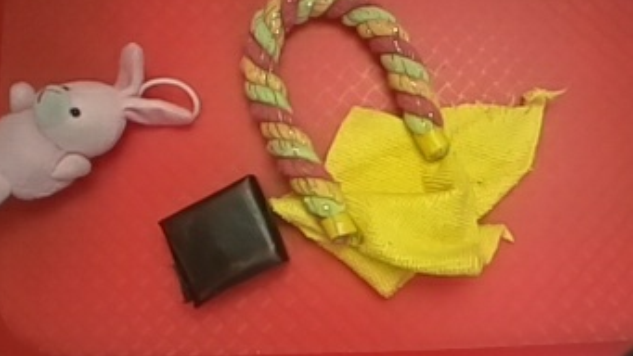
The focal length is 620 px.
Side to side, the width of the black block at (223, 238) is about 5.0 centimeters.
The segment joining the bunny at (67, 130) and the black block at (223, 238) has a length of 8.7 centimeters.
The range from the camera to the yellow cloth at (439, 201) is 26.8 centimeters.
